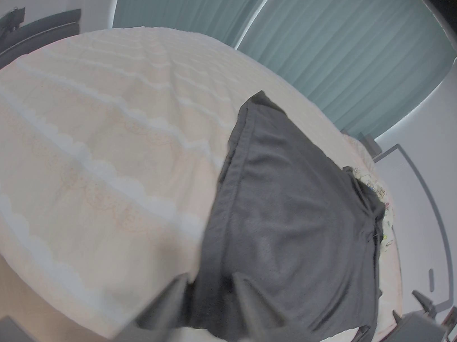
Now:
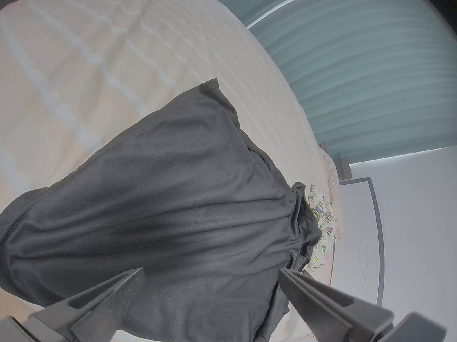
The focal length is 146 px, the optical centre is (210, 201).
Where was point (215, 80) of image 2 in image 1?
[261, 91]
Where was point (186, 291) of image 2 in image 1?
[316, 278]
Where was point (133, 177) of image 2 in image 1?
[246, 173]
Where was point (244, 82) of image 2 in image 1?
[268, 93]
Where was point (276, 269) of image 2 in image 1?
[362, 249]
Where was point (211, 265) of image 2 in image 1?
[323, 248]
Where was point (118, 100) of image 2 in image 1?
[200, 115]
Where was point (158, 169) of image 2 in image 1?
[259, 165]
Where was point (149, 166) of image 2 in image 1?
[252, 163]
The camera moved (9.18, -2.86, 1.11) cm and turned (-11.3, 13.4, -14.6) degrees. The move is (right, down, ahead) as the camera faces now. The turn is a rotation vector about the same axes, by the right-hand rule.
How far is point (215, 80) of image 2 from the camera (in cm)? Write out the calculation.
Same point in image 1: (261, 91)
Lens distortion: too large to triangulate
Estimated depth ≈ 20.2 cm
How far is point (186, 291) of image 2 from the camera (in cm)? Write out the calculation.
Same point in image 1: (316, 278)
Lens distortion: too large to triangulate
Estimated depth ≈ 15.8 cm
